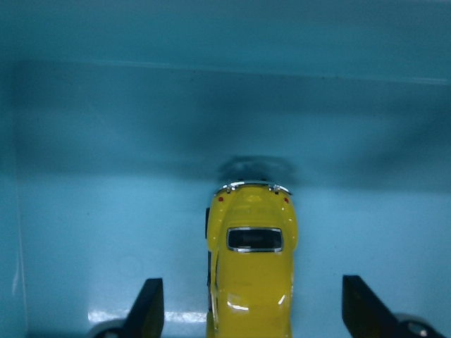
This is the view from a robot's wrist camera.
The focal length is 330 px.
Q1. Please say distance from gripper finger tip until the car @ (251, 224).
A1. 3.5 cm

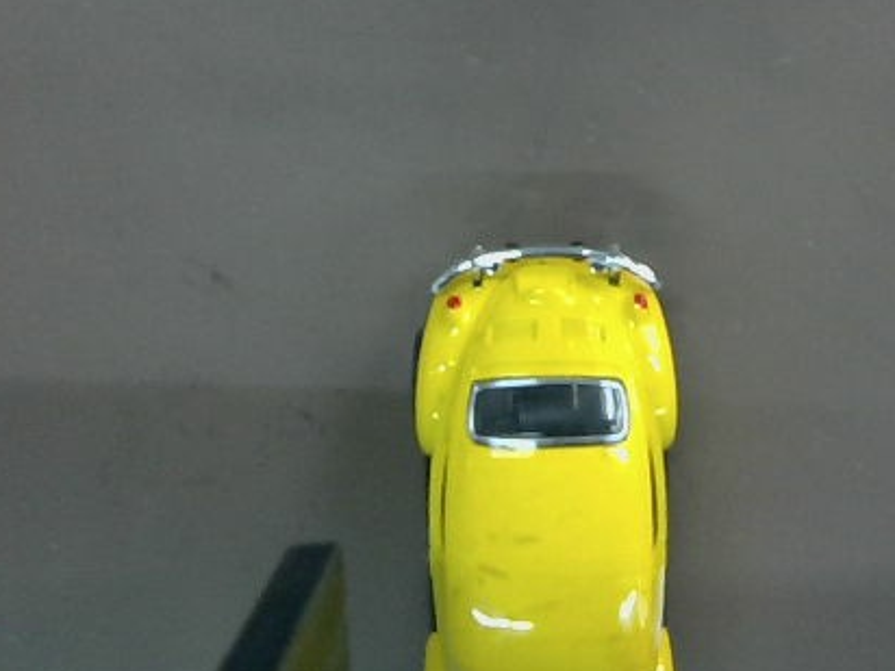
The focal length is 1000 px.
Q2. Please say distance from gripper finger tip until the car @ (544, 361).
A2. 3.7 cm

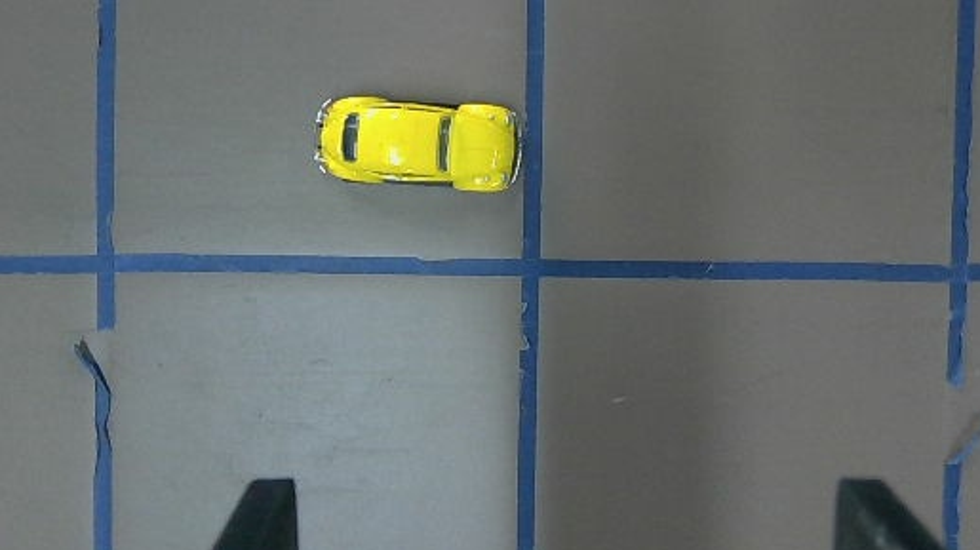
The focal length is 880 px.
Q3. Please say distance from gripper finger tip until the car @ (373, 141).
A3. 32.7 cm

